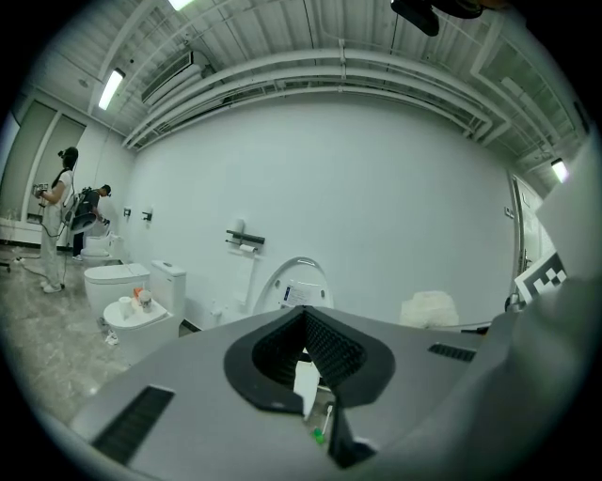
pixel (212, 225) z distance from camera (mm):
1134
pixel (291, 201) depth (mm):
1009
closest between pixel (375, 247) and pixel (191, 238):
pixel (375, 247)
